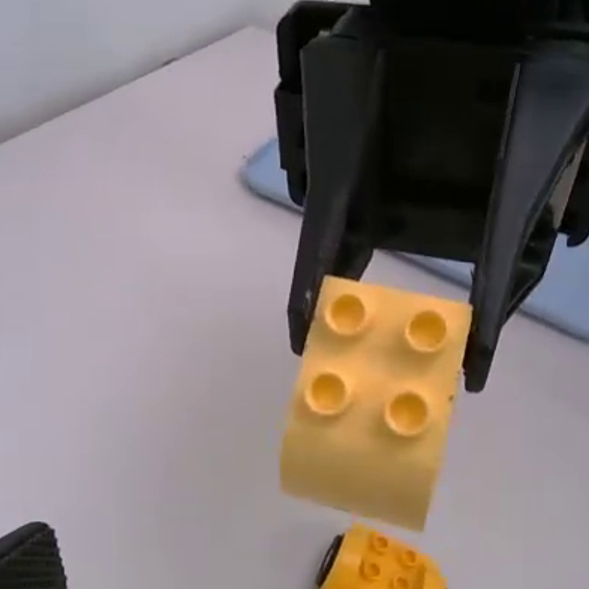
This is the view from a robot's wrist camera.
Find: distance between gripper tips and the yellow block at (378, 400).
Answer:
~3.0 cm
